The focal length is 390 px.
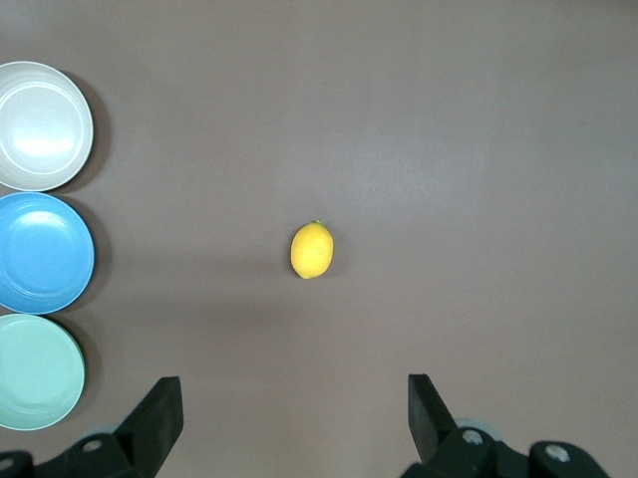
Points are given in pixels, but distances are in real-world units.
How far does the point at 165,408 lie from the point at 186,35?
62.7 cm

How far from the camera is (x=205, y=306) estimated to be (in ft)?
2.094

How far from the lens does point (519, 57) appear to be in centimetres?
60.7

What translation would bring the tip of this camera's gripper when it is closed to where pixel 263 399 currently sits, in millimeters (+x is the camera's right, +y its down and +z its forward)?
(-87, 210, 487)

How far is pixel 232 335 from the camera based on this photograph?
2.107ft

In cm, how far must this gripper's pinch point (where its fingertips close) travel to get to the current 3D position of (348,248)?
47.3

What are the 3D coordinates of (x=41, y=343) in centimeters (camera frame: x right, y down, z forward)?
(-45.8, 16.8, 62.5)

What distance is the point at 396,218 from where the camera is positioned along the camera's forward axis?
0.627 metres

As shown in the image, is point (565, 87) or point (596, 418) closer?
point (565, 87)

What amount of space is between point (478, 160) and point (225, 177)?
408 millimetres

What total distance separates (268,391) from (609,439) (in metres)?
0.590

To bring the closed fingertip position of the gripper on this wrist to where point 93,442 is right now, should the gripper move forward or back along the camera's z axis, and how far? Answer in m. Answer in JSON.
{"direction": "back", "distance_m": 0.060}

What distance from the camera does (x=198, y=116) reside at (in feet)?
2.014

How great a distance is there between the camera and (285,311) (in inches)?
25.17

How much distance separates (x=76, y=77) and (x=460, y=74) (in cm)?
61.0

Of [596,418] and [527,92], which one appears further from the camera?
[596,418]

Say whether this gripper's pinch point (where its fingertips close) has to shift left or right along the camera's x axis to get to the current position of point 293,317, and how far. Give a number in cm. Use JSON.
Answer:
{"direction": "left", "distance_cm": 3.5}

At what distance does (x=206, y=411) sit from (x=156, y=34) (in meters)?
0.623

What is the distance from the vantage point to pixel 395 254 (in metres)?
0.632

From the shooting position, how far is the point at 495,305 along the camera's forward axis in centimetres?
63.8

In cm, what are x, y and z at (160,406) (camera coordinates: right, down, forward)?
(-5.4, 5.6, 12.9)

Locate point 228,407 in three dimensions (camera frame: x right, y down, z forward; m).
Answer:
(-0.157, 0.284, 0.652)

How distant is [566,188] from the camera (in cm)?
62.3

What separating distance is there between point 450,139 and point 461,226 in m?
0.141
